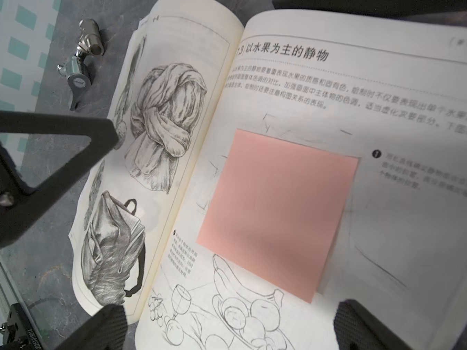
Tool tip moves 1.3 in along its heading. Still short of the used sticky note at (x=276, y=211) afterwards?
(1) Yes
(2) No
(1)
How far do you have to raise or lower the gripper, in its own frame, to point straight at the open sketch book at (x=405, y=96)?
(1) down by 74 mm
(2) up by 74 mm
(2)
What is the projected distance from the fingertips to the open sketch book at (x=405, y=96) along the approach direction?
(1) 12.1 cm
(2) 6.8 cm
(2)
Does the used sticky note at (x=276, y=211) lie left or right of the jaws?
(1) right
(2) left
(1)
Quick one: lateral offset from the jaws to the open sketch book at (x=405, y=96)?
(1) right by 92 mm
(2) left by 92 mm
(1)
